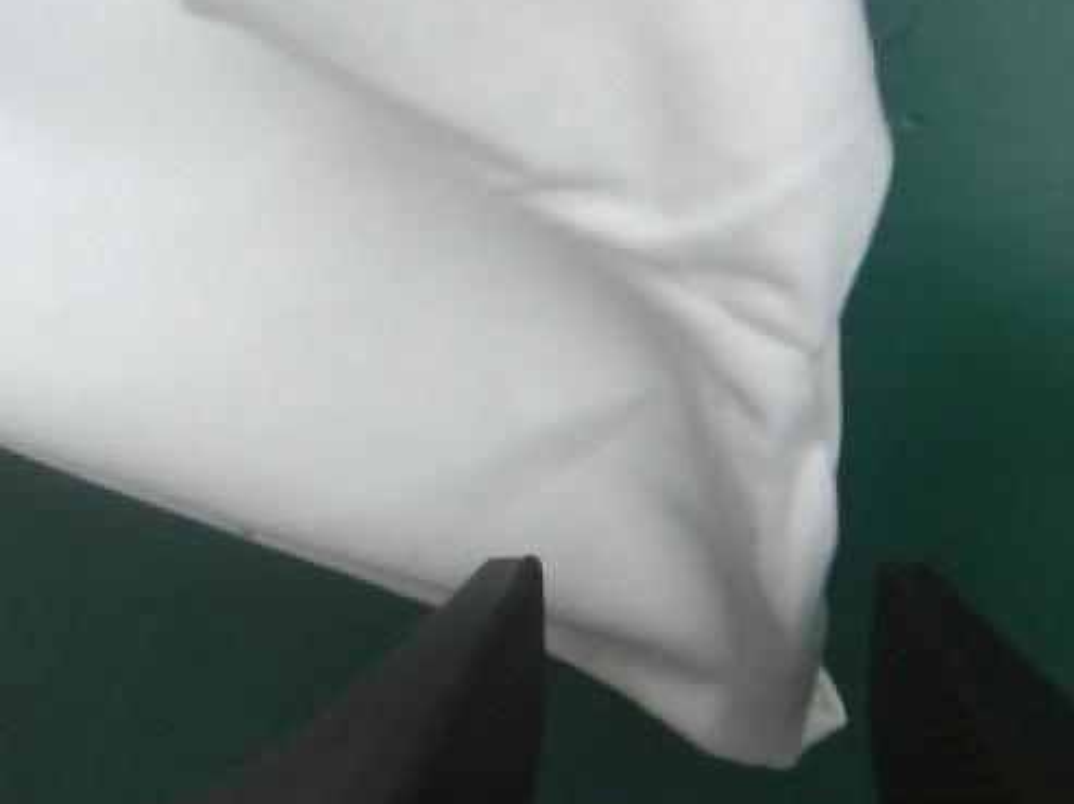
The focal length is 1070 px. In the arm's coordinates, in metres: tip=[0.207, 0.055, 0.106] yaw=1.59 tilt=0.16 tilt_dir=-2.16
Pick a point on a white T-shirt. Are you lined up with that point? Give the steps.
White T-shirt: at (438, 210)
Going straight down, the gripper lands at: (723, 564)
Offset right in the picture ≈ -0.039 m
Offset up in the picture ≈ 0.044 m
Picture right, in the arm's axes = (cos(yaw), sin(yaw)) = (cos(1.59), sin(1.59)) = (-0.019, 1.000)
Picture up, in the arm's axes = (-sin(yaw), cos(yaw)) = (-1.000, -0.019)
Move = offset right × picture right + offset up × picture up = -0.039 × (-0.019, 1.000) + 0.044 × (-1.000, -0.019) = (-0.043, -0.040) m
Goal = tip + move = (0.207, 0.055) + (-0.043, -0.040) = (0.164, 0.015) m
Distance to move = √((-0.043)² + (-0.040)²) = 0.059 m
Lined up (within 0.02 m)? 0.059 ≥ 0.02, so no
